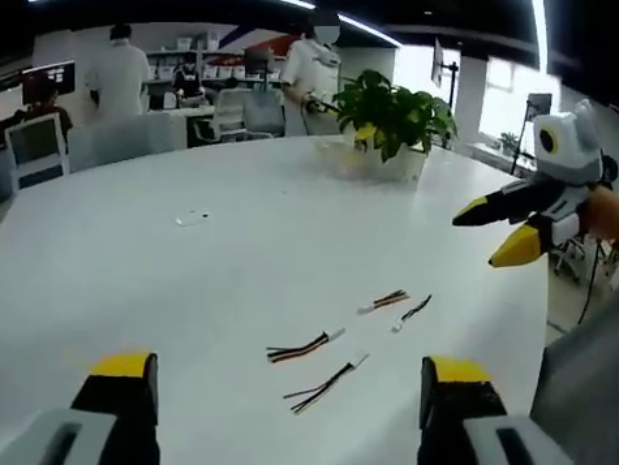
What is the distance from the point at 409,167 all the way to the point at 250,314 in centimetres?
65.3

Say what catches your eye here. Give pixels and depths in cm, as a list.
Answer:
- white bench (141,272): 33.2 cm

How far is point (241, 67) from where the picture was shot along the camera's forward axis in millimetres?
5004

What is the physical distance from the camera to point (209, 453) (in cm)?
15.3

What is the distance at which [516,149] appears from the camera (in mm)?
2495

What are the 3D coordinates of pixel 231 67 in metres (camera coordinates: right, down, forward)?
(-1.623, -3.541, 4.933)

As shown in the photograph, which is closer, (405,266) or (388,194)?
(405,266)

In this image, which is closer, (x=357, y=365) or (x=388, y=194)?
(x=357, y=365)

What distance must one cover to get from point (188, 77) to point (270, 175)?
4033 mm

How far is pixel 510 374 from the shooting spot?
23.1cm

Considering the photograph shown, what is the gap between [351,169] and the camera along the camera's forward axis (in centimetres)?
82.3

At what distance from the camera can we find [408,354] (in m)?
0.266

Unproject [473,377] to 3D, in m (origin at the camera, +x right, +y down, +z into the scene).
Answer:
(0.063, 0.054, 0.080)

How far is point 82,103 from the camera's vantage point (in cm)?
170.7

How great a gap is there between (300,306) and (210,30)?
6.347 metres

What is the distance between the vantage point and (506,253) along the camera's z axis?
0.189 m

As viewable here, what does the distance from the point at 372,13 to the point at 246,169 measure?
5692 mm

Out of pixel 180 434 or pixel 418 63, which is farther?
pixel 418 63
